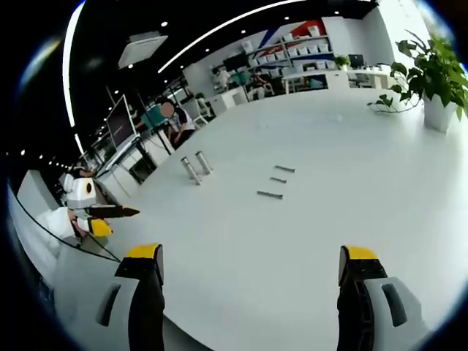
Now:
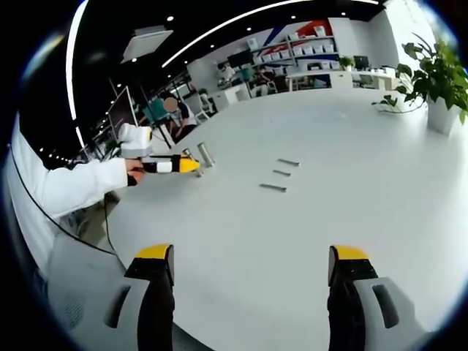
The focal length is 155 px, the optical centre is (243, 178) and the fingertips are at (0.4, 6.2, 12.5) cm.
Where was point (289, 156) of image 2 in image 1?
[285, 163]
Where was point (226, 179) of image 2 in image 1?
[223, 187]
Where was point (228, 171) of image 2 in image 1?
[225, 179]
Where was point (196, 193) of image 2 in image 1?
[194, 201]
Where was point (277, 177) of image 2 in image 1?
[274, 184]
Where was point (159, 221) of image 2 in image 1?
[159, 229]
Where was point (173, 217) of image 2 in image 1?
[173, 225]
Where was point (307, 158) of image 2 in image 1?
[303, 163]
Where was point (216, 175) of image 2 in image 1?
[214, 182]
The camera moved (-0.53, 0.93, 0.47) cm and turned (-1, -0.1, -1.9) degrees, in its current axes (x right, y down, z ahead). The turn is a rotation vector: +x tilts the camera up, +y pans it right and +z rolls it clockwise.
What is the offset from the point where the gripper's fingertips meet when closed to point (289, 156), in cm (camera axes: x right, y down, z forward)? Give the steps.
Match in image 1: (285, 163)
Lens distortion: small
With the camera's turn undone = (285, 163) rotated by (1, 0.1, 1.9) degrees = (286, 162)
Disparity in y = 162 - 156 = 6 px, too small to triangulate
Depth by eye ≈ 31.8 cm
Right of the camera ≈ 9.7 cm
Down from the camera ≈ -4.6 cm
Offset = (right, down, depth) - fingertips = (9.7, -4.6, 31.8) - (0.4, 6.2, 12.5) = (9.3, -10.8, 19.3) cm
Is that point where the fingertips would close? no
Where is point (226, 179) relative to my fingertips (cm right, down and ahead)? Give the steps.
Match in image 1: (223, 187)
Lens distortion: small
With the camera's turn undone = (223, 187) rotated by (1, 0.1, 1.9) degrees = (223, 184)
Disparity in y = 184 - 179 = 5 px, too small to triangulate
Depth by eye ≈ 32.7 cm
Right of the camera = (x - centre x) × depth / focal length = (226 - 243) × 32.7 / 155 = -3.6 cm
Down from the camera = (y - centre y) × depth / focal length = (179 - 178) × 32.7 / 155 = 0.2 cm
Offset = (right, down, depth) - fingertips = (-3.6, 0.2, 32.7) - (0.4, 6.2, 12.5) = (-4.0, -6.0, 20.2) cm
Is that point where the fingertips would close? no
